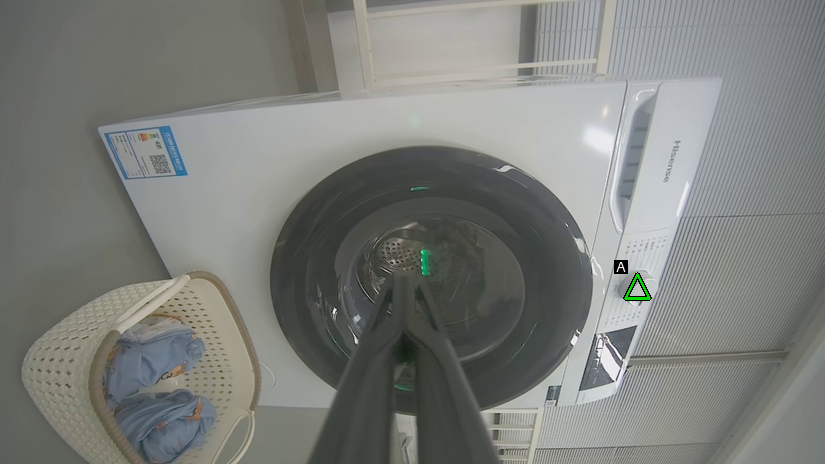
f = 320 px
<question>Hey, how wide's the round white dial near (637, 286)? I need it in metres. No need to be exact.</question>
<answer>0.05 m.</answer>
